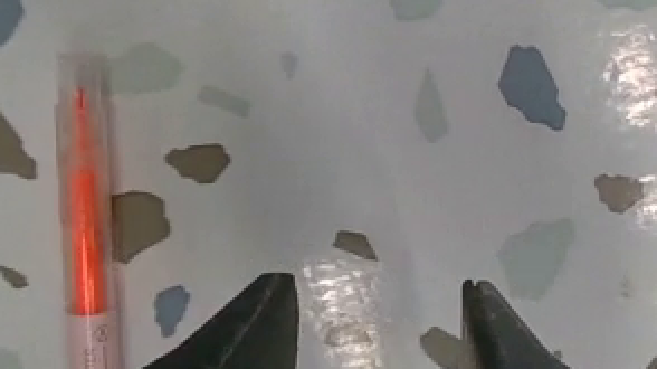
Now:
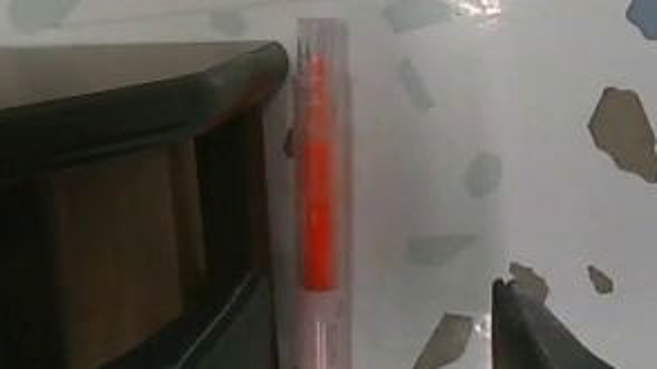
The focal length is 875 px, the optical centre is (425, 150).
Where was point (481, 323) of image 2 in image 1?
out of view
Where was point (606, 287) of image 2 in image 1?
[21, 282]
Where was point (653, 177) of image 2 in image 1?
[31, 174]
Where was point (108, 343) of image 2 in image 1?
out of view
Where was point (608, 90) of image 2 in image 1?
out of view
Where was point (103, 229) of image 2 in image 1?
out of view
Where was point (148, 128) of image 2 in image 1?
out of view
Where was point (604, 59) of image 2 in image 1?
out of view
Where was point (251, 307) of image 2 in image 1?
on the gripper
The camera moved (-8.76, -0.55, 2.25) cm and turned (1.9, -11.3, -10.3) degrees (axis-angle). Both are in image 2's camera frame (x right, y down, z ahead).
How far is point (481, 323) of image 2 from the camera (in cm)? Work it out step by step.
Same point in image 1: out of view, so can't triangulate
Depth by eye ≈ 17.7 cm
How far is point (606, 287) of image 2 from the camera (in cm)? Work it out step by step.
Same point in image 1: (21, 282)
Lens distortion: small
Corrected for the turn = (21, 282) rotated by (-1.9, 11.3, 10.3) degrees = (195, 247)
Parallax in x = 195 - 606 = -411 px
Pixels from centre = 195 - 425 = -230 px
Depth = (focal length * move right - pixels from centre * move ahead) / parallax = (875 * (-8.76) - (-230) * 2.25) / (-411) = (-7665 - (-517.5)) / (-411) = -7147.5 / (-411) = 17.4 cm
